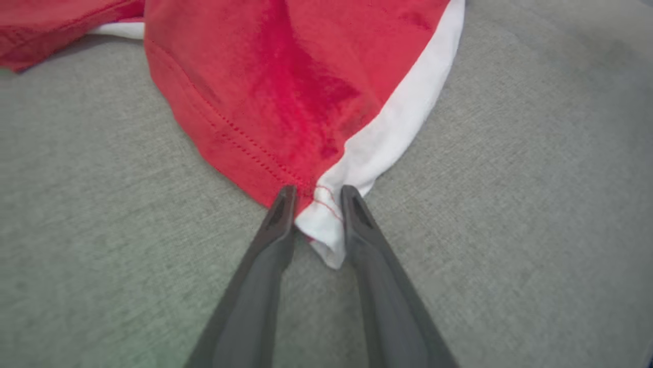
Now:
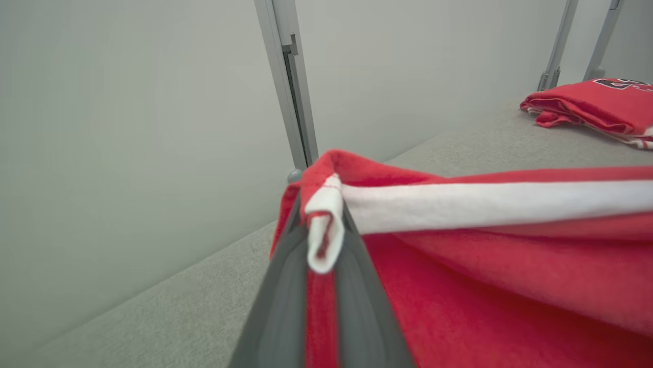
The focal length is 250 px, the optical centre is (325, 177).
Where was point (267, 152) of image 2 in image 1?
out of view
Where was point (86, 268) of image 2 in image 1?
out of view
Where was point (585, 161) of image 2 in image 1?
out of view
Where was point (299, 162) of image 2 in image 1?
out of view
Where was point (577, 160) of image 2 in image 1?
out of view
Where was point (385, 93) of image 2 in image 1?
out of view
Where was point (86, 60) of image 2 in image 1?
out of view
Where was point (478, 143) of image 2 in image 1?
out of view
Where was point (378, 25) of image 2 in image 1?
out of view
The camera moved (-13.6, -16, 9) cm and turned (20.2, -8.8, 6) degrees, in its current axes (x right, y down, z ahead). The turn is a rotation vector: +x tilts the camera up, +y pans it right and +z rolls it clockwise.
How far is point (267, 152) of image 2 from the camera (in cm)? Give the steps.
Match in image 1: out of view, so can't triangulate
Estimated depth ≈ 51.1 cm
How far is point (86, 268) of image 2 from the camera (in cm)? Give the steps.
Match in image 1: out of view, so can't triangulate
Estimated depth ≈ 42.6 cm
